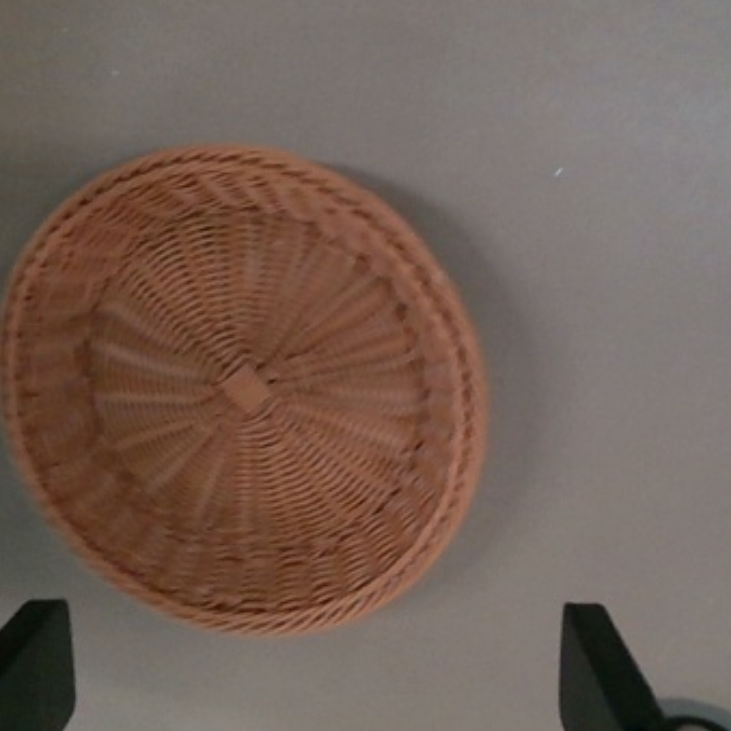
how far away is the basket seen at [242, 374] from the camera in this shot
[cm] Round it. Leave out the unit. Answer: 51
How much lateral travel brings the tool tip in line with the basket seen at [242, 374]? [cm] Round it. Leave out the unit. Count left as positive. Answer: +7
